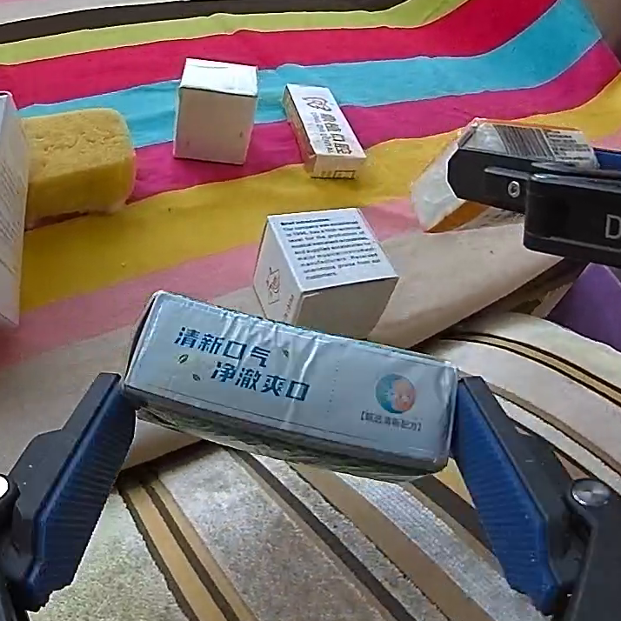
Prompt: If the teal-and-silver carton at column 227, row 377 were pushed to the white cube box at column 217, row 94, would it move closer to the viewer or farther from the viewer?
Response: farther

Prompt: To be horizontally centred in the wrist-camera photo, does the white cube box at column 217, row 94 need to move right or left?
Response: right

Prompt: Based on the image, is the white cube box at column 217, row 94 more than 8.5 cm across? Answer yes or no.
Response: No.

